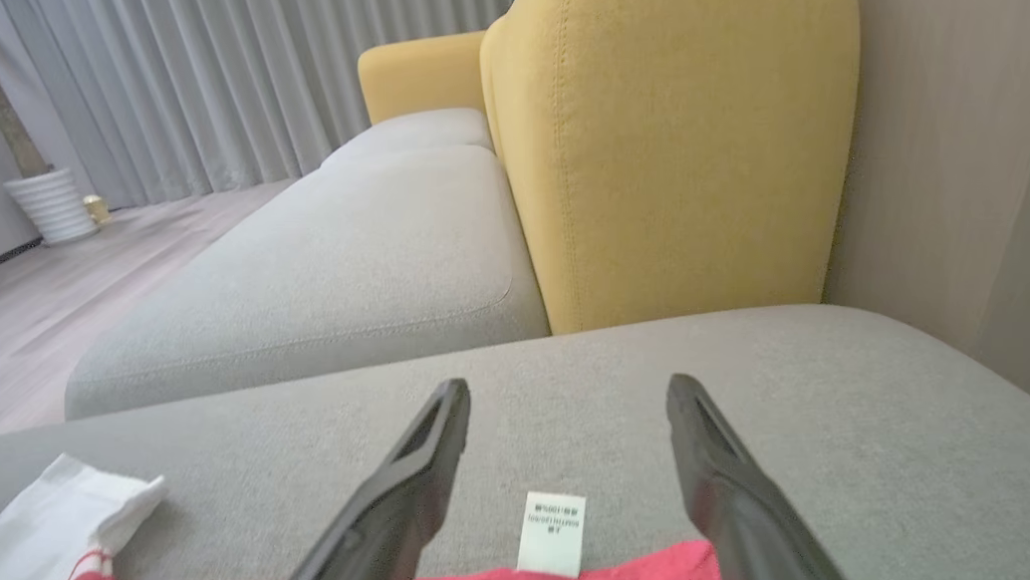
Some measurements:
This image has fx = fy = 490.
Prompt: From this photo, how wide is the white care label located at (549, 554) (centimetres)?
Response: approximately 2.5 centimetres

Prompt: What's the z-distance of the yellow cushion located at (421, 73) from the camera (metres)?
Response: approximately 2.438 metres

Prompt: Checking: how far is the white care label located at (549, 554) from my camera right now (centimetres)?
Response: approximately 20.1 centimetres

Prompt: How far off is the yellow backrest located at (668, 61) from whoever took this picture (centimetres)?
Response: approximately 39.6 centimetres

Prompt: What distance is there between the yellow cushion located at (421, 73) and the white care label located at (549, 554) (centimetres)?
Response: approximately 277.7 centimetres

